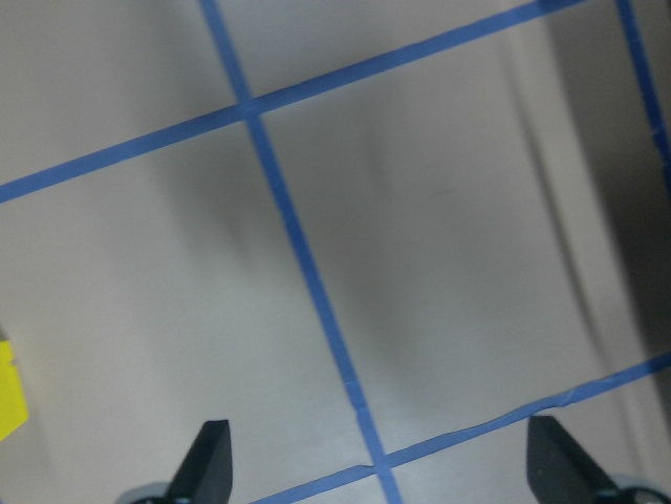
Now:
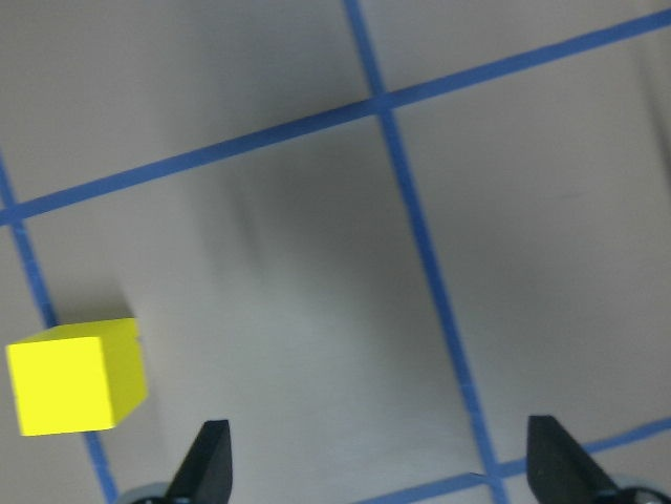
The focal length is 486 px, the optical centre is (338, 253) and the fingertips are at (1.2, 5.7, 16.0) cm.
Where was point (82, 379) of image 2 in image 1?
out of view
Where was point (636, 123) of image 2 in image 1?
[504, 119]
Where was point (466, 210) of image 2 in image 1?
[339, 212]
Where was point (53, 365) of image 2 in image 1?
out of view
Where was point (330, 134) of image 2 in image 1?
[200, 142]
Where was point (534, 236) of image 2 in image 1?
[409, 234]
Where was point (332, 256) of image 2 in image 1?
[212, 264]
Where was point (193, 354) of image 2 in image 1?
[74, 372]
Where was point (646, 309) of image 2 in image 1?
[522, 298]
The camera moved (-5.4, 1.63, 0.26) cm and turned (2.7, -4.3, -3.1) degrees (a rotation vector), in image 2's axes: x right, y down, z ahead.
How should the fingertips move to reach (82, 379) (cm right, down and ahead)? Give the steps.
Same point in image 1: out of view, so can't triangulate
Estimated depth ≈ 25.6 cm
Right of the camera = (x − centre x) × depth ÷ focal length = (82 − 338) × 25.6 ÷ 486 = -13.5 cm
Down from the camera = (y − centre y) × depth ÷ focal length = (379 − 253) × 25.6 ÷ 486 = 6.6 cm
Offset = (right, down, depth) − fingertips = (-13.5, 6.6, 25.6) − (1.2, 5.7, 16.0) = (-14.7, 0.9, 9.6) cm
If I closed now, would that point be between the fingertips? no
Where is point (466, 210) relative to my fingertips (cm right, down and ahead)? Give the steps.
Same point in image 1: (339, 212)
Lens distortion: small
Corrected for the turn = (339, 212) rotated by (-2.7, 4.3, 3.1) degrees = (377, 236)
Shift in x = 377 − 466 = -89 px
Pixels from centre = 377 − 338 = 39 px
Depth = (focal length × move right − pixels from centre × move ahead) ÷ shift = (486 × (-5.4) − 39 × 0.26) ÷ (-89) = (-2624.4 − 10.14) ÷ (-89) = -2634.54 ÷ (-89) = 29.6 cm
Right of the camera = (x − centre x) × depth ÷ focal length = (466 − 338) × 29.6 ÷ 486 = 7.8 cm
Down from the camera = (y − centre y) × depth ÷ focal length = (210 − 253) × 29.6 ÷ 486 = -2.6 cm
Offset = (right, down, depth) − fingertips = (7.8, -2.6, 29.6) − (1.2, 5.7, 16.0) = (6.6, -8.3, 13.6) cm
If I closed now, would that point be between the fingertips? no
